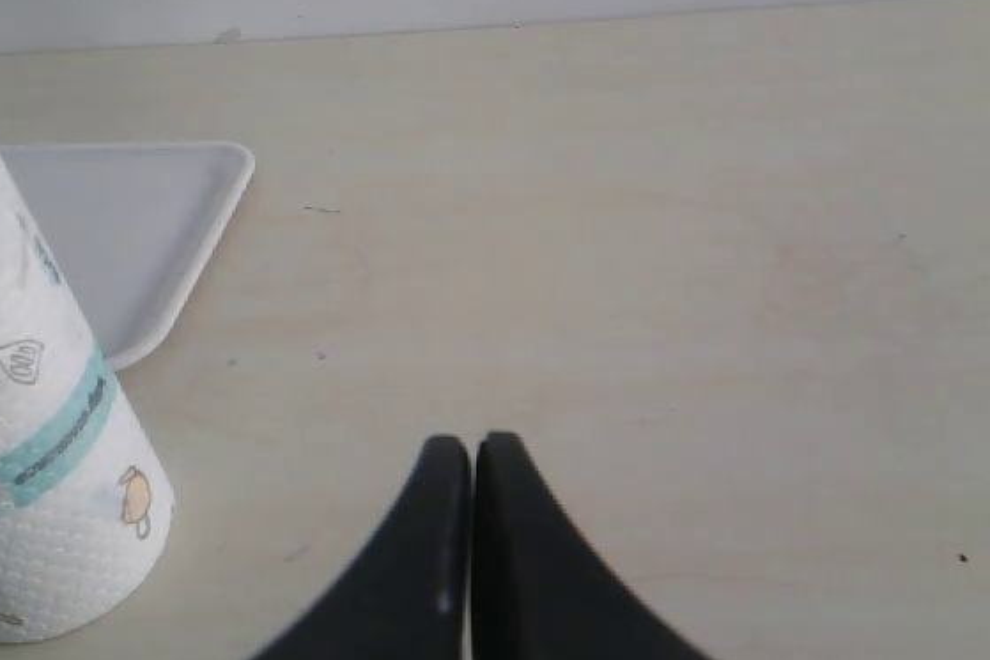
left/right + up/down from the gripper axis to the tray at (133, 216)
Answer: Left by 18.2 centimetres, then down by 7.0 centimetres.
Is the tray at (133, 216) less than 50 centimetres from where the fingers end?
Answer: Yes.
